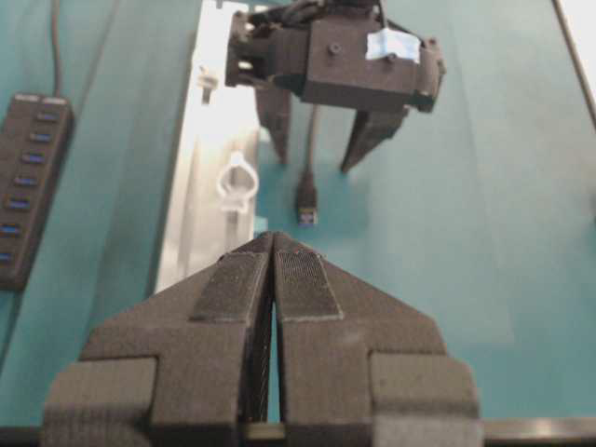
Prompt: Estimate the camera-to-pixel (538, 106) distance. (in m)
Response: 0.563 m

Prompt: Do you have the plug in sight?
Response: Yes

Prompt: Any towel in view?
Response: No

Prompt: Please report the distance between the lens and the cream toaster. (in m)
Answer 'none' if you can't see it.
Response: none

